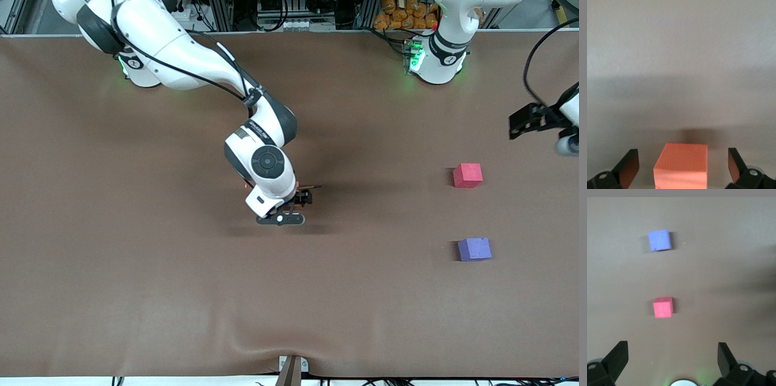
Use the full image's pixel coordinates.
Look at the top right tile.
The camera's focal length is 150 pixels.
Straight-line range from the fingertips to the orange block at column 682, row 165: 0.8 inches.
